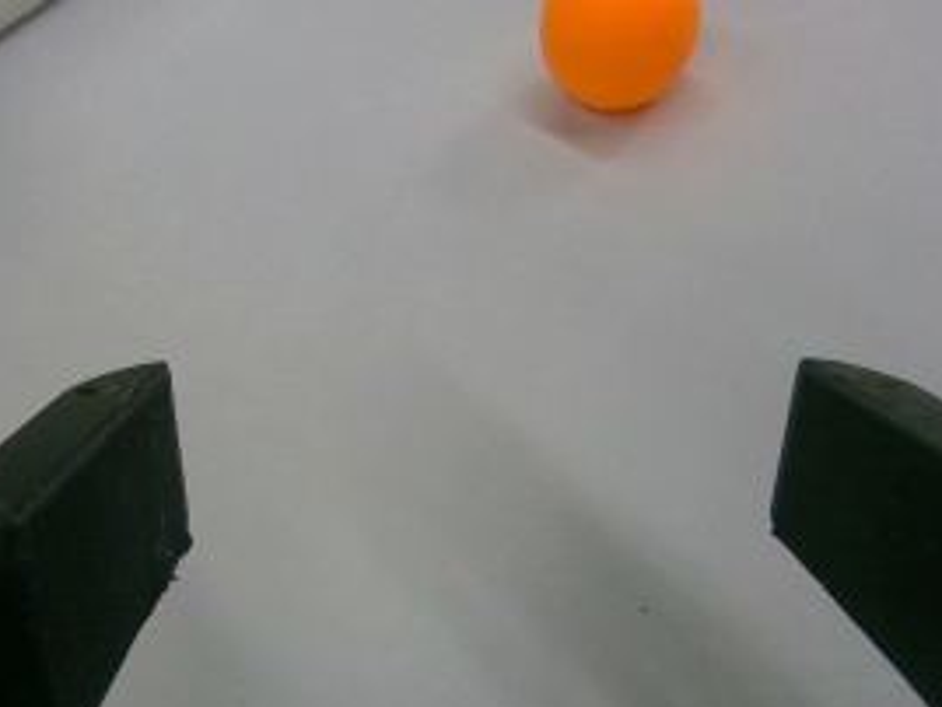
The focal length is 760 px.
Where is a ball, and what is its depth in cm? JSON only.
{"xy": [621, 50], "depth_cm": 18.7}
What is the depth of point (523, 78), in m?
0.23
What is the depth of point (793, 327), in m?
0.17
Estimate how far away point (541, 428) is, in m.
0.17
